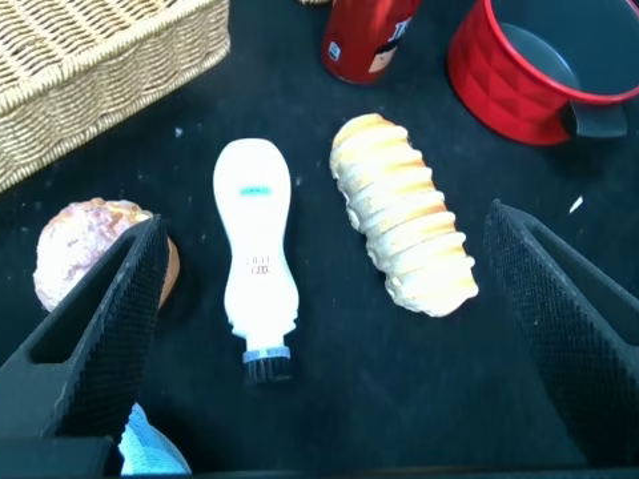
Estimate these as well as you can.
- measured depth of the spot at (273, 43) (cm): 34.7
- the spot at (220, 117) depth from viewpoint (cm): 31.0
- the spot at (229, 256) range from camera (cm): 27.6
- estimated 3D distance, the spot at (590, 56) to the spot at (127, 149) (cm): 39.9
